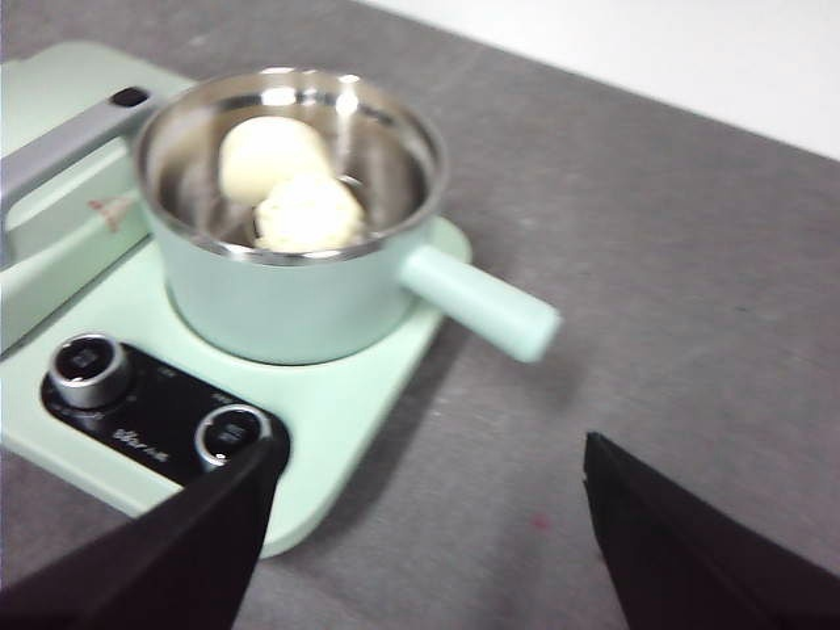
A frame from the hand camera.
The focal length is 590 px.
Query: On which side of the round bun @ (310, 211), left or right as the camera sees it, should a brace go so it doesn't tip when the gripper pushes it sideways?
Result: left
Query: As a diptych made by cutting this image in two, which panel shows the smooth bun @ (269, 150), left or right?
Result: left
